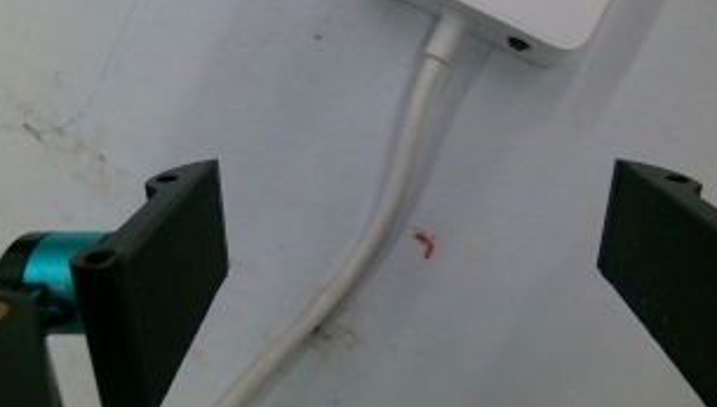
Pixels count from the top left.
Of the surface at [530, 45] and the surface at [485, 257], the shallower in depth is the surface at [530, 45].
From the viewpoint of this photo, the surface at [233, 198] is 21.3 centimeters away.
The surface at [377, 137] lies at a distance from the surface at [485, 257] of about 6.5 centimeters.
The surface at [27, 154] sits 22.0 centimeters from the camera.
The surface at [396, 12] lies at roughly 19.8 centimeters from the camera.
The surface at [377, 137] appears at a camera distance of 20.4 centimeters.
